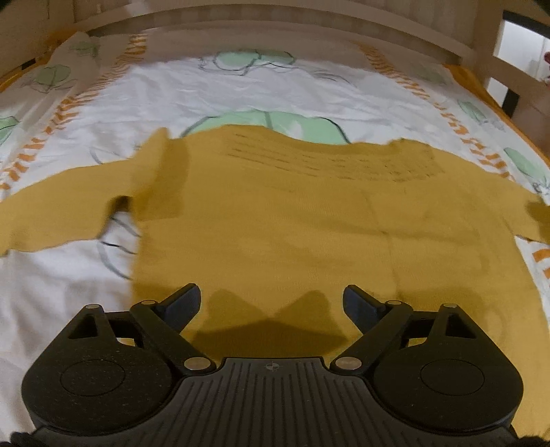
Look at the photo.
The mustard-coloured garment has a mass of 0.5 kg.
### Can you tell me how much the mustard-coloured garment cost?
I can't tell its price from the photo.

### Pick the farther one: the spot at pixel (x=312, y=335) or the patterned bedsheet @ (x=240, y=89).
patterned bedsheet @ (x=240, y=89)

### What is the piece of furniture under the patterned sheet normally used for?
It is a bed, normally used for sleeping or resting.

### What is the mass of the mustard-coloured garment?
0.5 kg

### What depth would a depth sensor at the camera report for the spot at pixel (x=397, y=334)? Use centimeters. Digits only.
7.3

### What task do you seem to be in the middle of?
I seem to be handling or folding a garment laid out on a bed.

### closer to camera: the sweater @ (x=275, y=213) or the spot at pixel (x=283, y=125)?
sweater @ (x=275, y=213)

